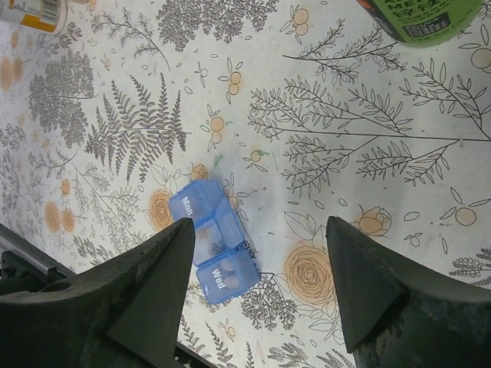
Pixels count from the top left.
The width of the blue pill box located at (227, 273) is 43 mm.
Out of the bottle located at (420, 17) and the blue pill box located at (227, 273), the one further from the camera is the blue pill box.
